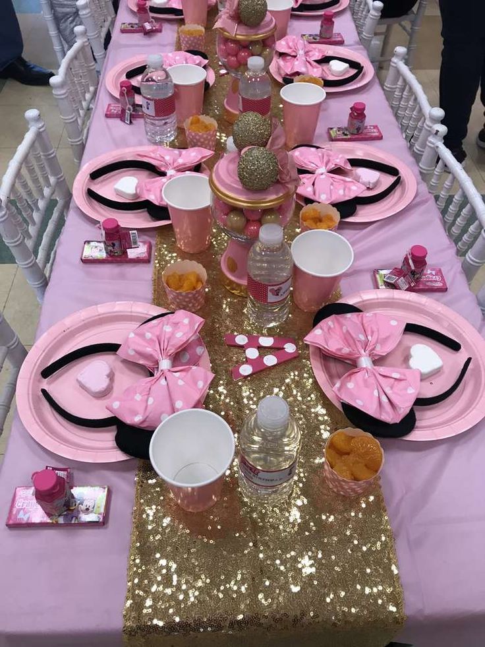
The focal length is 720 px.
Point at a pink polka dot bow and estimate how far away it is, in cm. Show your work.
Pixel: (167, 368)
Endpoints: (140, 426), (188, 312)
Apparent size = √((188 - 140)² + (426 - 312)²) = 124 px
Real size ≈ 14.2 cm
Depth = focal length · real size / apparent size = 720 · 14.2 / 124 = 82.5 cm
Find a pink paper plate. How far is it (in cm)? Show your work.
Pixel: (68, 387)
Endpoints: (50, 450), (114, 301)
Apparent size = √((114 - 50)² + (450 - 301)²) = 162 px
Real size ≈ 19.4 cm
Depth = focal length · real size / apparent size = 720 · 19.4 / 162 = 86.2 cm
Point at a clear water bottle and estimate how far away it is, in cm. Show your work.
Pixel: (269, 451)
Endpoints: (263, 501), (274, 396)
Apparent size = √((274 - 263)² + (501 - 396)²) = 106 px
Real size ≈ 11.2 cm
Depth = focal length · real size / apparent size = 720 · 11.2 / 106 = 76.1 cm
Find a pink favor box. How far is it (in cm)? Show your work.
Pixel: (76, 514)
Endpoints: (8, 512), (106, 505)
Apparent size = √((106 - 8)² + (512 - 505)²) = 98 px
Real size ≈ 10.5 cm
Depth = focal length · real size / apparent size = 720 · 10.5 / 98 = 77.1 cm
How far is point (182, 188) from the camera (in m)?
1.04
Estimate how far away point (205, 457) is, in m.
0.78
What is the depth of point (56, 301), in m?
0.96
